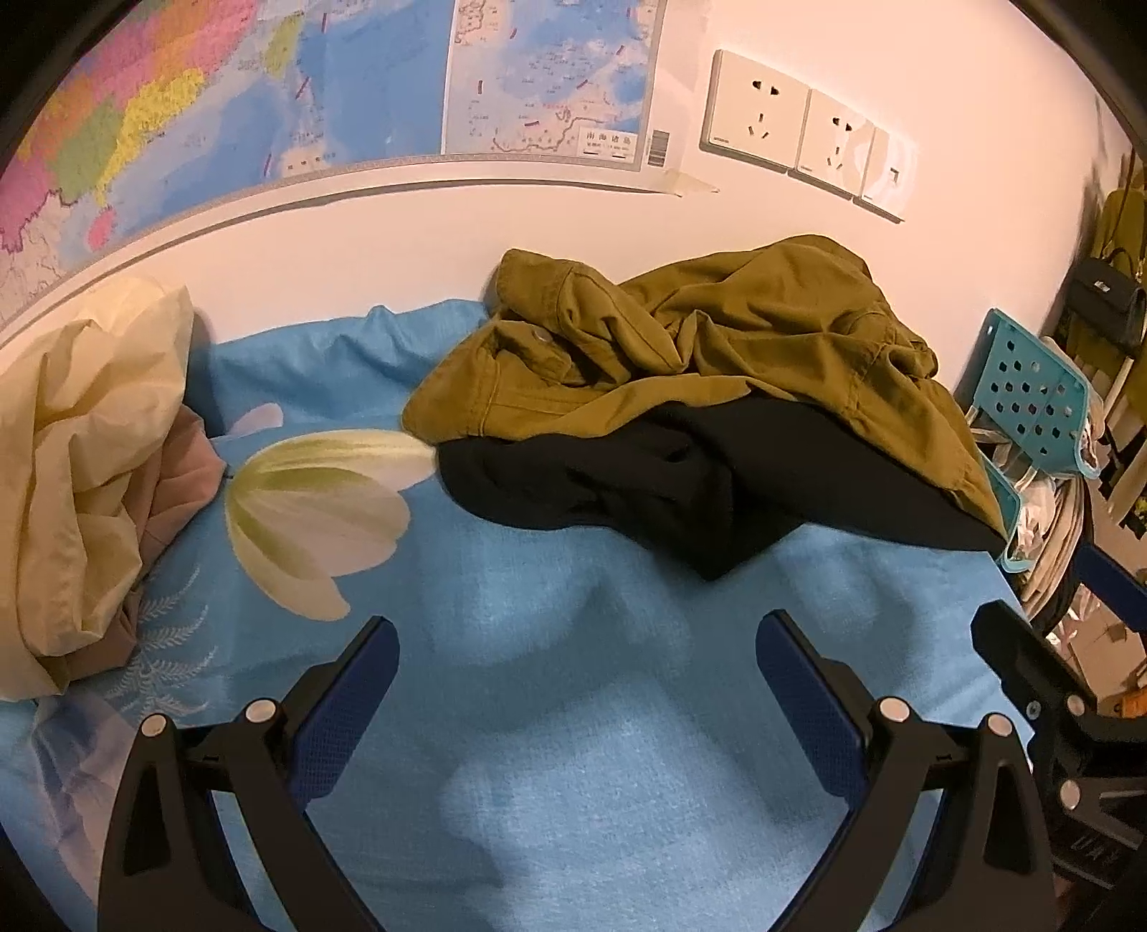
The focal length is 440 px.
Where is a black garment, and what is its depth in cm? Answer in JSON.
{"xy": [715, 483], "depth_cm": 19.7}
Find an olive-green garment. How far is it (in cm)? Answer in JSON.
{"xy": [575, 354], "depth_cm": 24.4}
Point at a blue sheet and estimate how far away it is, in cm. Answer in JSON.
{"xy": [579, 748], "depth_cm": 14.8}
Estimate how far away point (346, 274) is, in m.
0.25
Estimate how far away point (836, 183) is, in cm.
25.8
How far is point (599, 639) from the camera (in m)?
0.18
